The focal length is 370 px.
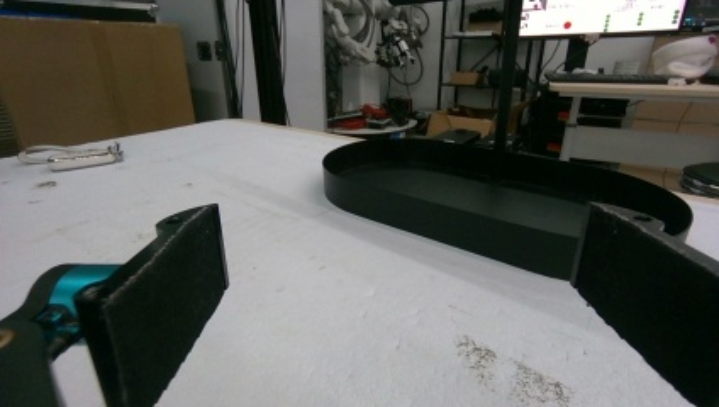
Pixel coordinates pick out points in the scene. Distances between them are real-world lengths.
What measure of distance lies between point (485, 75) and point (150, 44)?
240.4 cm

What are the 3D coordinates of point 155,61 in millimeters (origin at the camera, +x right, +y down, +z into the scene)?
(-1013, -700, 1817)

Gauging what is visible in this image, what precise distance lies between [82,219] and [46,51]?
5.583 feet

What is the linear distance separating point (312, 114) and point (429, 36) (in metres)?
1.485

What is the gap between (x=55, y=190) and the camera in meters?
0.379

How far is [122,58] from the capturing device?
170.4 centimetres

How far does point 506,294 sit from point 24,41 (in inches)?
78.48

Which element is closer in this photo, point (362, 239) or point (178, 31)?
point (362, 239)

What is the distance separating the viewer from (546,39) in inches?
60.69

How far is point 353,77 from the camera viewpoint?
10.625 ft

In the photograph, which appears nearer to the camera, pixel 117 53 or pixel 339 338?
pixel 339 338

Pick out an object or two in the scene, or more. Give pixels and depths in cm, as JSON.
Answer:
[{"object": "tray", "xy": [509, 211], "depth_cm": 31.4}]

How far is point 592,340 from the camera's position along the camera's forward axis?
0.178m

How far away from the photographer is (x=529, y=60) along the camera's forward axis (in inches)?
104.31

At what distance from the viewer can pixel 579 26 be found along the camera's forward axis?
1452 mm

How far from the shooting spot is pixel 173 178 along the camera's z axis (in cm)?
40.7

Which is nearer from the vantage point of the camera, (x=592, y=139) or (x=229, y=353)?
(x=229, y=353)

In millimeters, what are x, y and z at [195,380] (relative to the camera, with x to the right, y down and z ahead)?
(-72, 78, 161)
